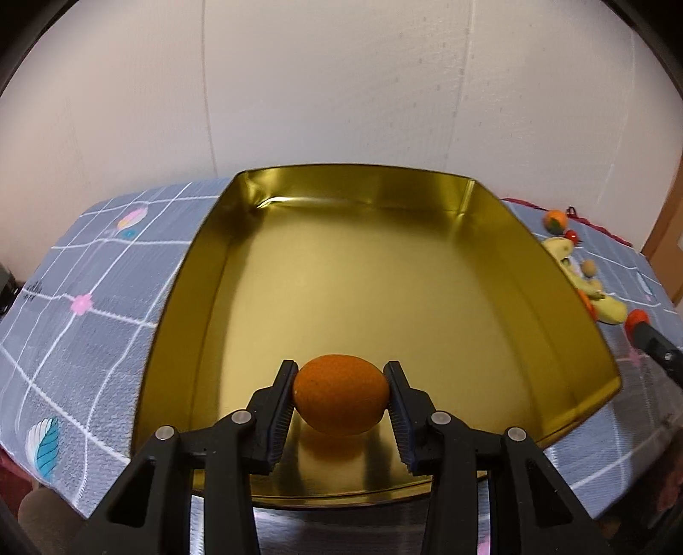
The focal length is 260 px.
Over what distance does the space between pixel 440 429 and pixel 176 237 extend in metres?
0.30

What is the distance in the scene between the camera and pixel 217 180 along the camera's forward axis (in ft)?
1.19

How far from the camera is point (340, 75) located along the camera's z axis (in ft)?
0.91

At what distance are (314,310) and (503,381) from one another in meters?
0.15

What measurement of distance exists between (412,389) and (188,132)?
492mm

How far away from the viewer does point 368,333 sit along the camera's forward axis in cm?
17.6

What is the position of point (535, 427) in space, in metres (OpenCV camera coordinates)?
(0.135, 0.089, 0.125)

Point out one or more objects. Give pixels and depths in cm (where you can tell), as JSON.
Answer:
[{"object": "tomato", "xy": [637, 318]}, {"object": "gold metal tray", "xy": [184, 299], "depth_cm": 14.0}, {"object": "oval orange fruit", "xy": [340, 395], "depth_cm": 9.2}]

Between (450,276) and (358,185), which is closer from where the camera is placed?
(450,276)

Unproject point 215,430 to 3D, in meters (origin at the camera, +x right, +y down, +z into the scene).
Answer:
(-0.038, 0.041, 0.067)

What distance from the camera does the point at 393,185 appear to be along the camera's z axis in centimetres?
27.4

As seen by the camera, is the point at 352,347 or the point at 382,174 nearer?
the point at 352,347

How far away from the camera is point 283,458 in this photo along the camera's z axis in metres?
0.12

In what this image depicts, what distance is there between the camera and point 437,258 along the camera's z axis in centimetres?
23.6

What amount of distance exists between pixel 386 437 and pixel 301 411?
0.200 ft

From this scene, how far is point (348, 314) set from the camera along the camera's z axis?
0.19 m

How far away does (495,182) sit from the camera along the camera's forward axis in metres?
0.37

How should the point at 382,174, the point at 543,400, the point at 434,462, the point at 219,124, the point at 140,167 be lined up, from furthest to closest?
1. the point at 140,167
2. the point at 219,124
3. the point at 382,174
4. the point at 543,400
5. the point at 434,462
